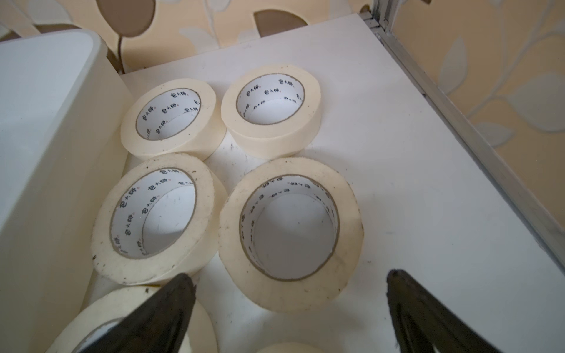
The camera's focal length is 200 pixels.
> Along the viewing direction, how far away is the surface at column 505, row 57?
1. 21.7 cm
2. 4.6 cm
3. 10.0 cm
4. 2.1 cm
1. 21.7 cm
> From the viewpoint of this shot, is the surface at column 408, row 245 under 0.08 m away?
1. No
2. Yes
1. No
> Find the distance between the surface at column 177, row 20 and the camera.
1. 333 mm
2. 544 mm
1. 333 mm
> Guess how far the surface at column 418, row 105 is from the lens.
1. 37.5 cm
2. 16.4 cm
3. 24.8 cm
3. 24.8 cm
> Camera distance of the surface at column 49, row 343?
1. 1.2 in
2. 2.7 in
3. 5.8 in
3. 5.8 in
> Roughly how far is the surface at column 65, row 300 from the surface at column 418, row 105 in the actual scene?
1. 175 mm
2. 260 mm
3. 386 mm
3. 386 mm
